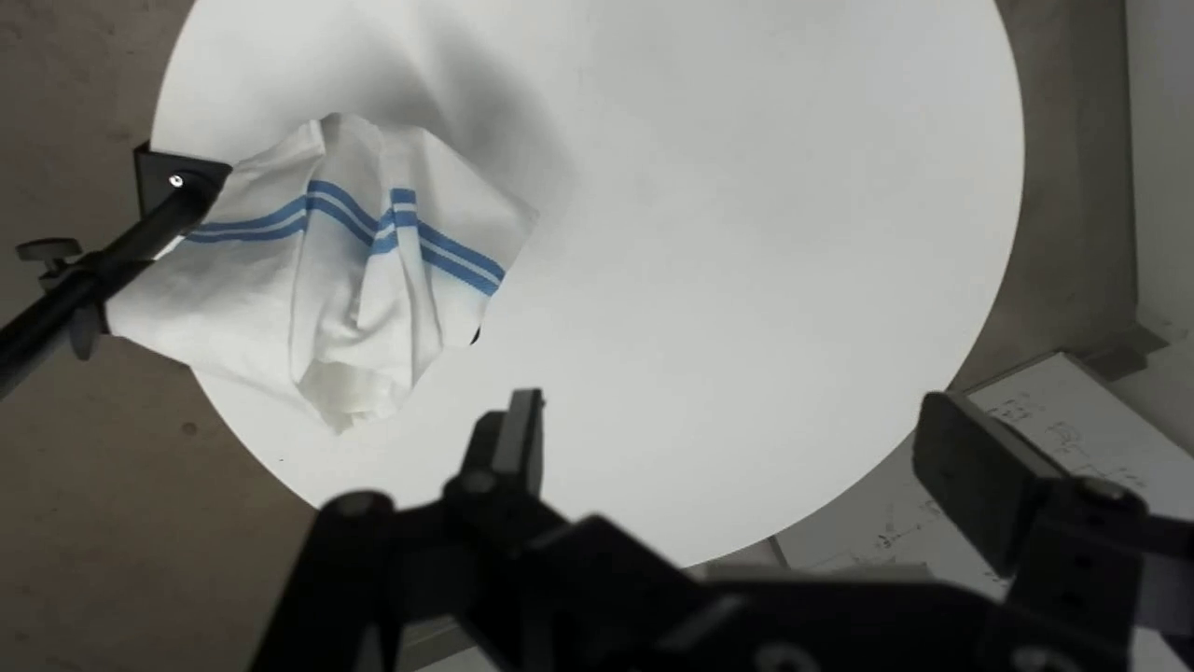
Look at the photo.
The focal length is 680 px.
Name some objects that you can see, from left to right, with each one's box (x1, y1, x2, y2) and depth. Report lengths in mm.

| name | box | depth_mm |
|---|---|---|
| black metal clamp stand | [0, 143, 230, 399] | 610 |
| white blue-striped towel | [106, 115, 535, 431] | 432 |
| whiteboard | [776, 354, 1194, 670] | 1589 |

